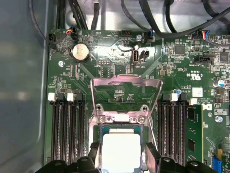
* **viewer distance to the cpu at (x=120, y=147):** 16.0 cm
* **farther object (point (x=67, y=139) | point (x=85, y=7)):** point (x=85, y=7)
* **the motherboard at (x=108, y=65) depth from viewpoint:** 17.5 cm
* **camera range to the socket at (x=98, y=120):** 16.6 cm
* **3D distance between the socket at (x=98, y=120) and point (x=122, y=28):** 12.4 cm
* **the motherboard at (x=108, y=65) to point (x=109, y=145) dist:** 9.4 cm
